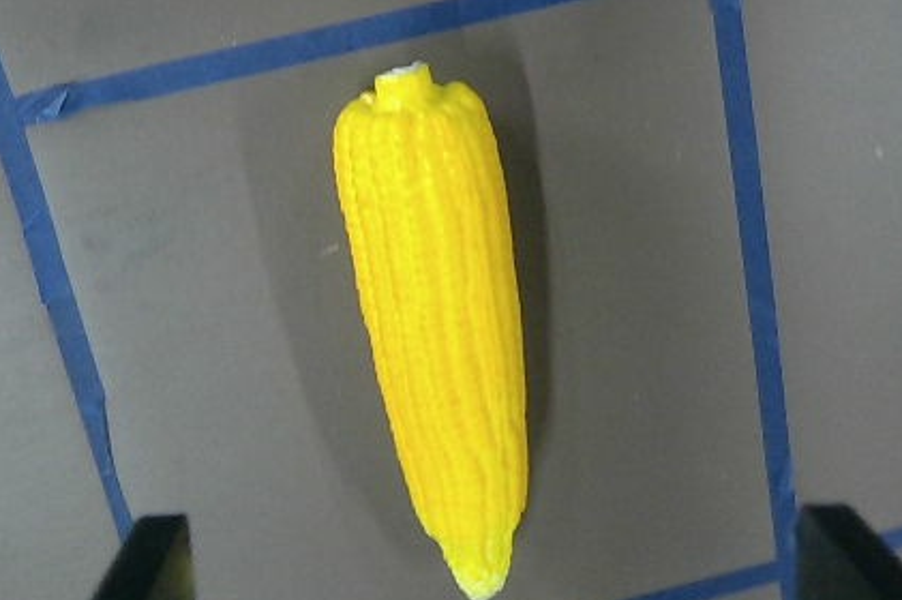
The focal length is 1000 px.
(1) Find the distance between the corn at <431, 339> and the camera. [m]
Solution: 0.299 meters
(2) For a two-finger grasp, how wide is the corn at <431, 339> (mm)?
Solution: 48 millimeters
